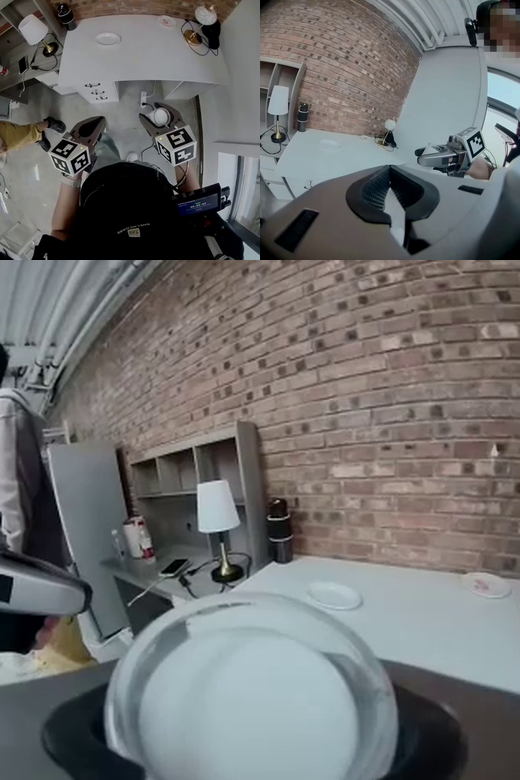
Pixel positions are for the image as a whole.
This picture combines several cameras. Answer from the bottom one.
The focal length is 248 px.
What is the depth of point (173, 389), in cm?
126.9
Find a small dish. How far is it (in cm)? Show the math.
Location: (334, 596)
Endpoints: (306, 595), (359, 595)
Apparent span = 359 - 306 = 53 px
Actual span ~ 15.7 cm
Distance from the camera = focal length * actual span / apparent span = 248 * 15.7 / 53 = 73.5 cm
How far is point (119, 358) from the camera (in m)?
1.537
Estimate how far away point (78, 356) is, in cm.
198.3
